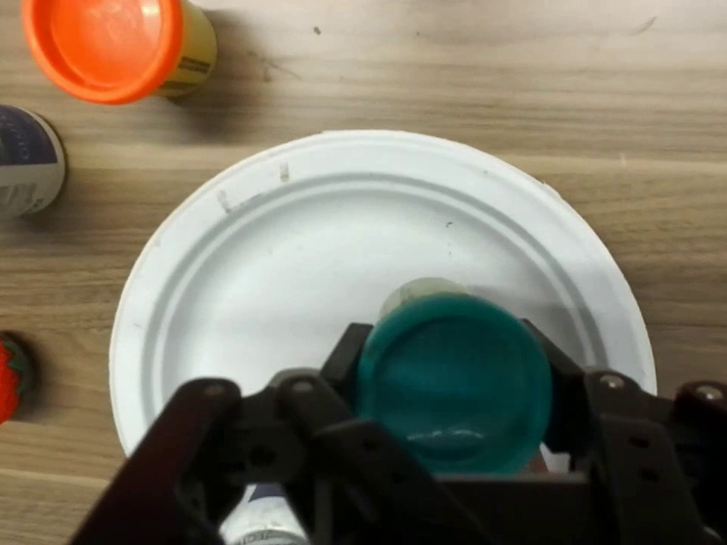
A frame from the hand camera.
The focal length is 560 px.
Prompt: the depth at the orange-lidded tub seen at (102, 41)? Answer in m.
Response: 0.173 metres

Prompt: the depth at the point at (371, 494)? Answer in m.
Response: 0.085 metres

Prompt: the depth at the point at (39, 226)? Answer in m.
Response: 0.244 metres

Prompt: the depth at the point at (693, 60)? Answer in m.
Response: 0.201 metres

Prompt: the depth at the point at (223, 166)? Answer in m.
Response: 0.228 metres

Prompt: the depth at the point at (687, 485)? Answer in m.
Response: 0.089 metres

